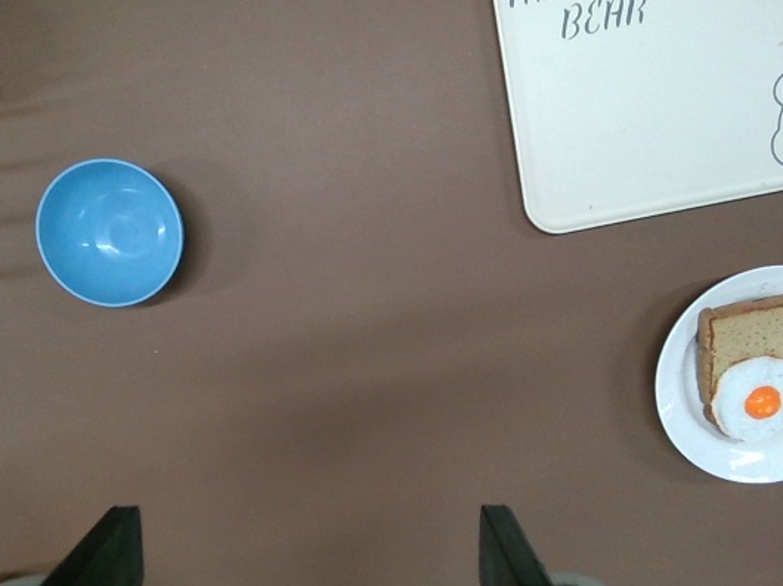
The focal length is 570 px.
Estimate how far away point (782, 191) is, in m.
0.556
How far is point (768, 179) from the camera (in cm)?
55.2
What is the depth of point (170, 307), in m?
0.581
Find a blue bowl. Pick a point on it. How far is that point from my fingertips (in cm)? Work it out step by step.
Where the fingertips would meet: pixel (312, 518), depth ≈ 16.4 cm
Blue bowl: pixel (108, 233), depth ≈ 55.9 cm
Ahead = object depth − fingertip depth = 55.9 − 16.4 = 39.5 cm
Right of the fingertips ≈ -22.5 cm
Down from the fingertips ≈ -12.9 cm
Straight-line distance = √(ahead² + right² + down²) = √(39.5² + (-22.5)² + (-12.9)²) = 47.3 cm
